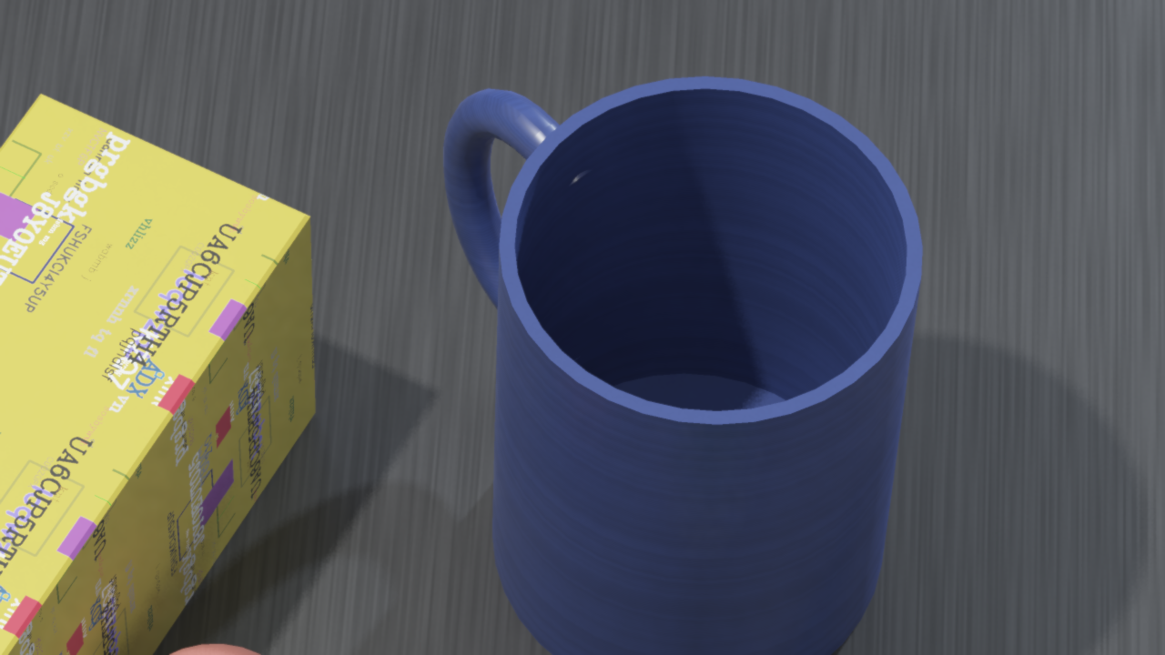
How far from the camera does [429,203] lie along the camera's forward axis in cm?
119.2

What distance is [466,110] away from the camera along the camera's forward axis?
3.626 feet

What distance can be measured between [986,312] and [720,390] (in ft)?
0.207

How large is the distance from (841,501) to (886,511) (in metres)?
0.039

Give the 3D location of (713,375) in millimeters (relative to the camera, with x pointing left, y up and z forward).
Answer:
(-28, -10, 1164)

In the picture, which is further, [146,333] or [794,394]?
[794,394]

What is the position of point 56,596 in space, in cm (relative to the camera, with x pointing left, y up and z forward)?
(10.2, -5.2, 105.3)

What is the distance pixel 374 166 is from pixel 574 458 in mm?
155

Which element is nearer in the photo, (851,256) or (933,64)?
(851,256)

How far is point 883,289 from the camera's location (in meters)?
1.092

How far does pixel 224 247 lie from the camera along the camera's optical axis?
43.08 inches

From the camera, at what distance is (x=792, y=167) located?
109.4 centimetres

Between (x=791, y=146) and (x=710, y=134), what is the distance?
17 mm

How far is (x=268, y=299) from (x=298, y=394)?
50 mm

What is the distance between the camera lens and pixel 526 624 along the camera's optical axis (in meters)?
1.132

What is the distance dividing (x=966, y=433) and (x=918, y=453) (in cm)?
1.2

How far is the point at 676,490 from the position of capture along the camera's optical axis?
3.463 ft

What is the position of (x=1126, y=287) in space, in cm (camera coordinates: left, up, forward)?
(-11.8, 0.9, 118.5)

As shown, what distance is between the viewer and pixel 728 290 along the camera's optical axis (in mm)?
1137

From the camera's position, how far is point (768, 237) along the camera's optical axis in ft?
3.665

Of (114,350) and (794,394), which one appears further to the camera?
(794,394)
